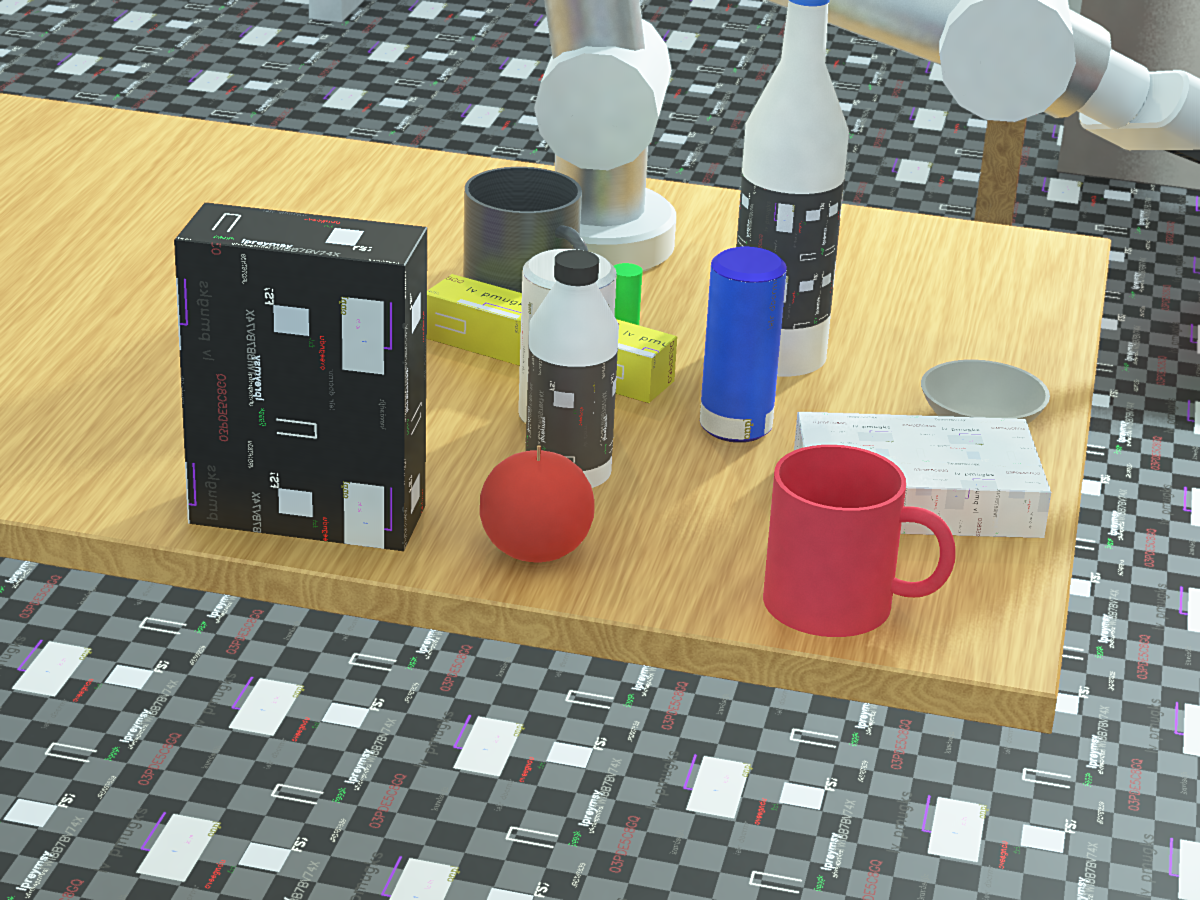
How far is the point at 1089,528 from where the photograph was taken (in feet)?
9.659

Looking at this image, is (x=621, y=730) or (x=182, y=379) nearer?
(x=182, y=379)

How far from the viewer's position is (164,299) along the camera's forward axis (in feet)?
6.149

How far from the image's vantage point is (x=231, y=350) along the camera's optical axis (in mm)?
1511

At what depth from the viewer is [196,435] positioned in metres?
1.546

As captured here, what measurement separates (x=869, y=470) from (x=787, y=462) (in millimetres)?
55

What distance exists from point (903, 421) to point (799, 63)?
10.59 inches

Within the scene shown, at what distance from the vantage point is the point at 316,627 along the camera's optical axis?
8.794 ft

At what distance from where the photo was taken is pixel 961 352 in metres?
1.853

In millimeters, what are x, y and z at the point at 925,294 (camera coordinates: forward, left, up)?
(1942, -266, 127)

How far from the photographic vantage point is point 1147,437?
3.157 meters

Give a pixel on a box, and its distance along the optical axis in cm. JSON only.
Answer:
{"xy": [950, 467], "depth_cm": 161.6}

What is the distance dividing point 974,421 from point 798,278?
182mm

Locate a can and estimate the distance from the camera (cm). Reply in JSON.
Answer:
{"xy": [742, 343], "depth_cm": 166.7}

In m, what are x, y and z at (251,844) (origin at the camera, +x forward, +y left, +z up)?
(2.343, 0.343, -0.389)

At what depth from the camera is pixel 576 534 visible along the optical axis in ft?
5.027

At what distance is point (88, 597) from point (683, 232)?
1.011 m

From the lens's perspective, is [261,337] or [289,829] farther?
[289,829]
